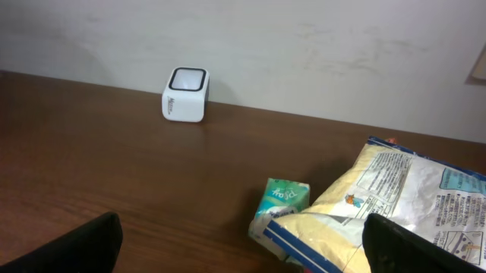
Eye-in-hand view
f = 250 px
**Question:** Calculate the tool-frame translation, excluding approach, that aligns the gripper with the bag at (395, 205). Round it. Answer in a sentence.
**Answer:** To center the bag at (395, 205) on the tool axis, the gripper moves 14 centimeters right and 8 centimeters down.

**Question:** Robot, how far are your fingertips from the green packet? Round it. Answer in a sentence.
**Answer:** The gap from the gripper tips to the green packet is around 18 centimeters.

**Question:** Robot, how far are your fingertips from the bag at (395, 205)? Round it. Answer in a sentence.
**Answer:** The gap from the gripper tips to the bag is around 19 centimeters.

